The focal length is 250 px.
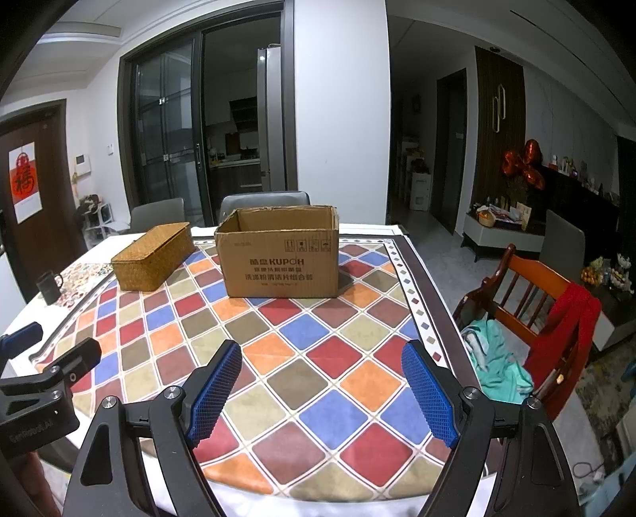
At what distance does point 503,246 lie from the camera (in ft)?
6.45

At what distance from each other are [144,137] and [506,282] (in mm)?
3427

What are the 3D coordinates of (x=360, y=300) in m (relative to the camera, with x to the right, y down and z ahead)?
(0.078, 0.053, 0.489)

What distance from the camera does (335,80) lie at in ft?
3.79

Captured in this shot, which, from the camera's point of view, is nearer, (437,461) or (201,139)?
(437,461)

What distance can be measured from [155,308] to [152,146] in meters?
1.84

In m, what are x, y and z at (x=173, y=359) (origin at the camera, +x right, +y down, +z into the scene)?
(-0.255, 0.146, 0.347)

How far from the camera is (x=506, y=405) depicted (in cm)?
6.2

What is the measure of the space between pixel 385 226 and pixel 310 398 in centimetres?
69.1

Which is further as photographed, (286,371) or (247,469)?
(286,371)

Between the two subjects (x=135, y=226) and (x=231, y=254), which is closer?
(x=231, y=254)

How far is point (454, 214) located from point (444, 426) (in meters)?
3.10

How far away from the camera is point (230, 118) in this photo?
119.62 inches

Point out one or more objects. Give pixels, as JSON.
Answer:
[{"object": "wooden chair", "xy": [532, 303]}]

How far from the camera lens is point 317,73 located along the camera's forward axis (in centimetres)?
113.3

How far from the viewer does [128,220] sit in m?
1.69

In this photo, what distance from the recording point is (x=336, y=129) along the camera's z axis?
1.33 m

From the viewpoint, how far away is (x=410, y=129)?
3.43 meters
